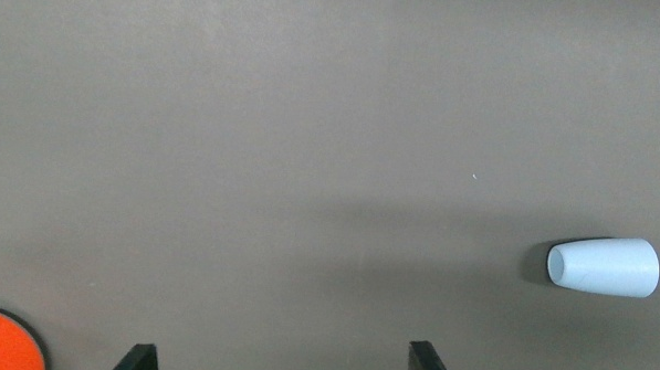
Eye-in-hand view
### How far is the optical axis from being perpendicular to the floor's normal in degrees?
about 78°

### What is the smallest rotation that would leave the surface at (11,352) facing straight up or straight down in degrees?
about 62°

